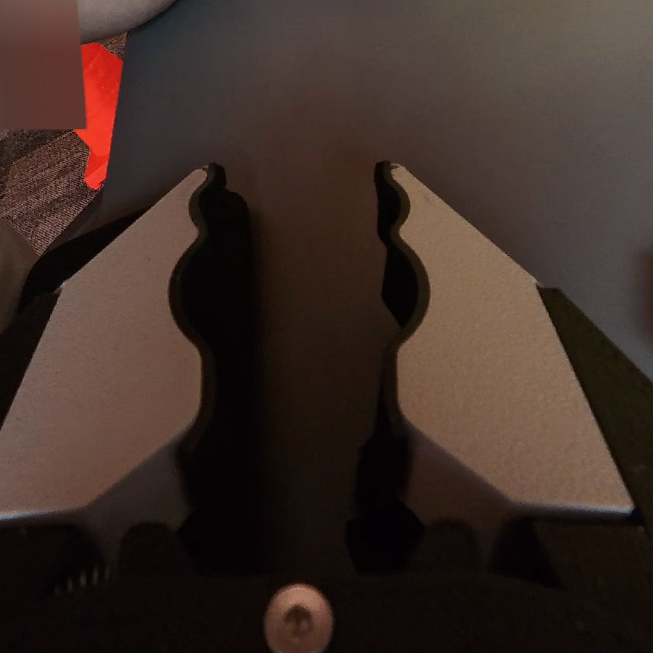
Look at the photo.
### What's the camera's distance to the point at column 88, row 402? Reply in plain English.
Roughly 7.7cm from the viewpoint.

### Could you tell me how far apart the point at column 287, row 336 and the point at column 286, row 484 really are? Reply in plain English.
My estimate is 4.1cm.

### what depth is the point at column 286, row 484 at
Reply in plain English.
About 16.4cm.

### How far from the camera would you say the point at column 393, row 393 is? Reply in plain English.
Its depth is about 7.9cm.

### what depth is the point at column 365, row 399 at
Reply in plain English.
Roughly 16.0cm.

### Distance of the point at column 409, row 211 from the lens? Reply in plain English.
Roughly 11.1cm.

